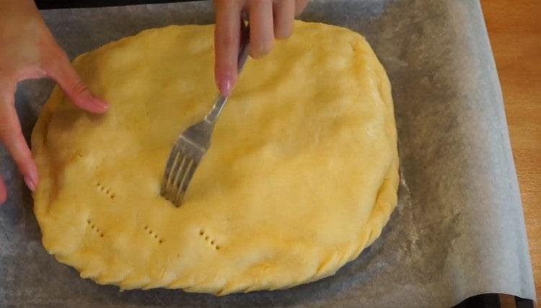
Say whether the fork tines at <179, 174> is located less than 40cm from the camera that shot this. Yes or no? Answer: No
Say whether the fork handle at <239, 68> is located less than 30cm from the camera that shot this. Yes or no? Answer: No
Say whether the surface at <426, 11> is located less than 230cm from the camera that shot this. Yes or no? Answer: Yes
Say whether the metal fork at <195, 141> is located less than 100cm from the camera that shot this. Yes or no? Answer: Yes
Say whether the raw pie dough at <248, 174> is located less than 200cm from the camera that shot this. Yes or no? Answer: Yes
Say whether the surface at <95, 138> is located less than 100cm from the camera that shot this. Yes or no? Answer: Yes
